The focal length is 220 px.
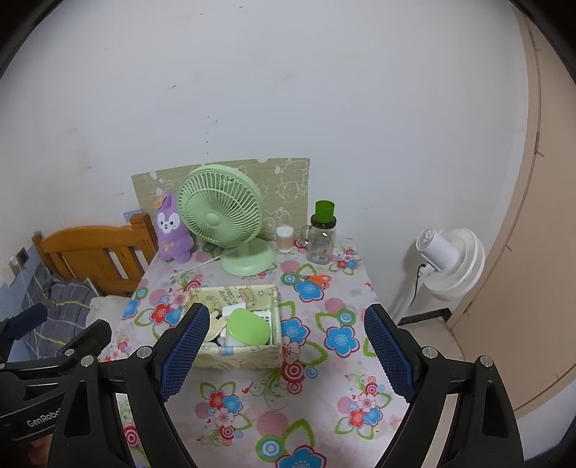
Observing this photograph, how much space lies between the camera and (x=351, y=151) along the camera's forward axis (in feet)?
1.982

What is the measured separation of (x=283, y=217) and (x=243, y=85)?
1.423 ft

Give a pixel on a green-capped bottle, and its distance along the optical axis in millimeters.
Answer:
[322,234], 599 millimeters

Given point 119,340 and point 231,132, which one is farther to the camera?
point 231,132

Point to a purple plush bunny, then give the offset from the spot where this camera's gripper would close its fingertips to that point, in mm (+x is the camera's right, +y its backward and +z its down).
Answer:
[173,230], offset (-348, -488, -85)

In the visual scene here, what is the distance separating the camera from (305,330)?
0.477 metres

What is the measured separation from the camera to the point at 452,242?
0.651 m

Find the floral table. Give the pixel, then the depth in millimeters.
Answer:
(324, 414), 317 millimeters

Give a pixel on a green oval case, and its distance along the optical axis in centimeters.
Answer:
(248, 328), 41.5 centimeters

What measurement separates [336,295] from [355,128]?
0.477 m

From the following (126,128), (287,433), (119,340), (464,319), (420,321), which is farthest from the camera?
(420,321)

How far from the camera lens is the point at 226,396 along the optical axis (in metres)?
0.347

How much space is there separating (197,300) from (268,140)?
0.460 metres

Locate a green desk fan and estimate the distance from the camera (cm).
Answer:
[225,218], 46.4 cm

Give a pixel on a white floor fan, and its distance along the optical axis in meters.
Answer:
(452,263), 0.621 meters

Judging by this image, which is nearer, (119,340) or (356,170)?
(119,340)

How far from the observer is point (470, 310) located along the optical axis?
963 millimetres

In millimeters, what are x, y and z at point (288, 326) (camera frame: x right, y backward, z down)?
(5, -486, 183)

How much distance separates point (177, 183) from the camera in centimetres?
62.6

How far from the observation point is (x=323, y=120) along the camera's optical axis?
0.545m

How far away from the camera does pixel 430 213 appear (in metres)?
0.741

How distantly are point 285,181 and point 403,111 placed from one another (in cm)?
44.5

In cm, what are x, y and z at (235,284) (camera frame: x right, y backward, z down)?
(-13.9, -59.6, 10.5)
